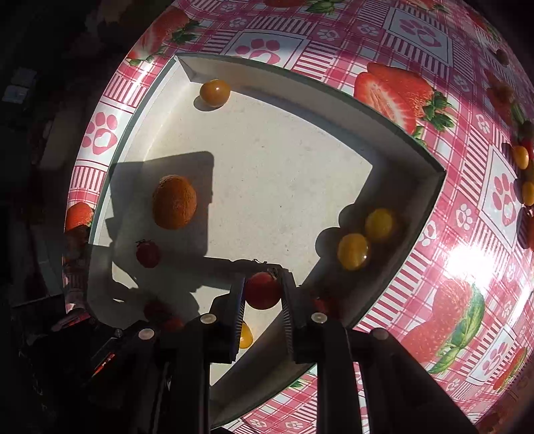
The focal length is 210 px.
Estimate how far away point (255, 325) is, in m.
0.140
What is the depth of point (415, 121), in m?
0.101
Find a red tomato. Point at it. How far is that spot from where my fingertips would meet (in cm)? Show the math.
Where the fingertips would meet: pixel (263, 284), depth ≈ 12.9 cm
Red tomato: pixel (262, 291), depth ≈ 11.2 cm
Ahead = object depth - fingertip depth = 11.2 - 12.9 = -1.7 cm
Right of the fingertips ≈ -0.1 cm
Down from the fingertips ≈ -0.1 cm
Distance = √(ahead² + right² + down²) = √((-1.7)² + (-0.1)² + (-0.1)²) = 1.7 cm
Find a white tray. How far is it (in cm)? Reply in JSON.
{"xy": [273, 163], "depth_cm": 13.0}
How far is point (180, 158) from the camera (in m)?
0.152
